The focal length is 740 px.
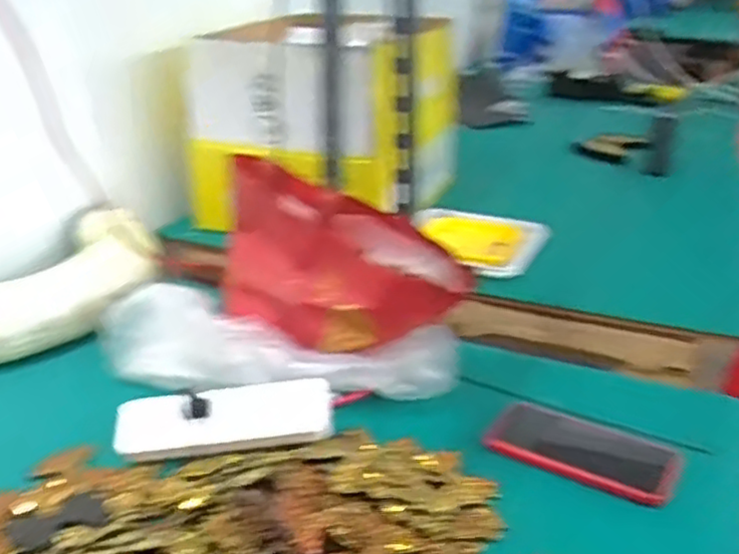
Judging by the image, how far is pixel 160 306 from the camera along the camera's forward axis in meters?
0.79

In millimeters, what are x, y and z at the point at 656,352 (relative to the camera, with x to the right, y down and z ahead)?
(361, 96, 931)

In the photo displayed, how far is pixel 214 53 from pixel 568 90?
50.68 inches

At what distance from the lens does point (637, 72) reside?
2093 mm

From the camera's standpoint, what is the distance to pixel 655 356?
93.6 centimetres

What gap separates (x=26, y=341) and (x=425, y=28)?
0.87 meters

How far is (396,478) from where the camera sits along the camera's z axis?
62.4cm

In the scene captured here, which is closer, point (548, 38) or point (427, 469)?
point (427, 469)

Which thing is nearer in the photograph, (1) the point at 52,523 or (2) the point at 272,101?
(1) the point at 52,523

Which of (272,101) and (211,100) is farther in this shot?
(211,100)

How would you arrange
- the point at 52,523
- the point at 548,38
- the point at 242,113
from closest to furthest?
the point at 52,523
the point at 242,113
the point at 548,38

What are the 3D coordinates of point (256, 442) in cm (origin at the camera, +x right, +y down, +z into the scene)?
(-10.2, 14.9, 66.5)

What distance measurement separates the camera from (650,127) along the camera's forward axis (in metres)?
1.52

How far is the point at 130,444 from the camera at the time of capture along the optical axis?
2.202ft

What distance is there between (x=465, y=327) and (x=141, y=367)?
1.509ft

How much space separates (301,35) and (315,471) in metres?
0.48

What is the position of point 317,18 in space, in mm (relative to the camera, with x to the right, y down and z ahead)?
(-56, -281, 803)

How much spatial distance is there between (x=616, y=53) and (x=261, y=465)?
6.065 ft

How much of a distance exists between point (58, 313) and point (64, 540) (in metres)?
0.35

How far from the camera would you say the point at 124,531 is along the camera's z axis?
1.932ft

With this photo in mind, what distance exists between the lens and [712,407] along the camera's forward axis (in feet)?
2.52

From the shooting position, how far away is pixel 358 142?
41.03 inches

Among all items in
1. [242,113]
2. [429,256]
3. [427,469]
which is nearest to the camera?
[427,469]
